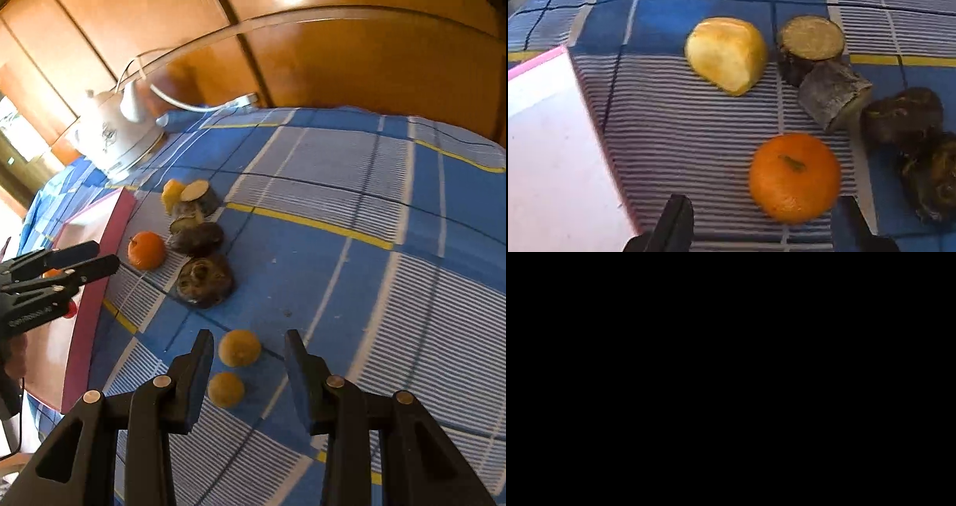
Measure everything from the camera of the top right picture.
Camera-wise, the yellow fruit at (x=726, y=62) or the orange at (x=795, y=177), which is closer? orange
Any idea how wide the orange at (x=795, y=177) is (m)? Digits only. 0.039
